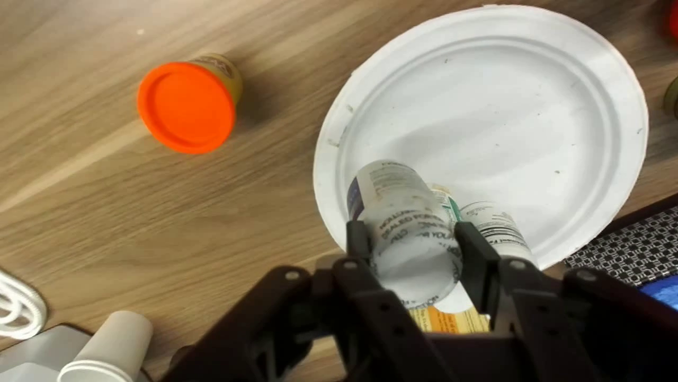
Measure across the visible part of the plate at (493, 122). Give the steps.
Actual span ~ 20.6 cm
Edges: (326, 116), (646, 149)
Span in pixels = sqrt((646 - 326)**2 + (149 - 116)**2) = 322 px
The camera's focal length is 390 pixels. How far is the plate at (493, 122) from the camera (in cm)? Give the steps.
Depth = focal length * actual span / span in pixels = 390 * 20.6 / 322 = 25.0 cm
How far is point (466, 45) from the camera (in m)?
0.228
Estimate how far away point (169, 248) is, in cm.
33.4
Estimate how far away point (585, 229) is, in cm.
28.6
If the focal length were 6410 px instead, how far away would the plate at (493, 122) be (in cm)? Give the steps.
Depth = focal length * actual span / span in pixels = 6410 * 20.6 / 322 = 410.1 cm
